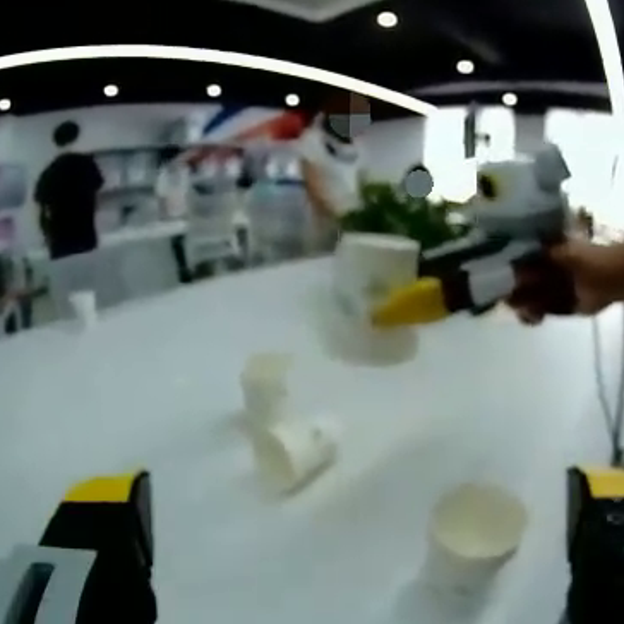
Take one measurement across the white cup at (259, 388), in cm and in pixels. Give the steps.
Actual size: about 6.0 cm
Opposite edges: (242, 386), (287, 392)
Size in pixels = sqrt((287 - 242)^2 + (392 - 386)^2) = 45 px
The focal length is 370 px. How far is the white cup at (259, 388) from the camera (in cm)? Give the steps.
Distance from the camera = focal length * actual size / size in pixels = 370 * 6.0 / 45 = 49.3 cm
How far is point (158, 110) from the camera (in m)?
4.78
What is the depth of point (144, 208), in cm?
499.1
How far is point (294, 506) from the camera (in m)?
0.34
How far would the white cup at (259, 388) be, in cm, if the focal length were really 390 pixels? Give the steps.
Distance from the camera = focal length * actual size / size in pixels = 390 * 6.0 / 45 = 52.0 cm
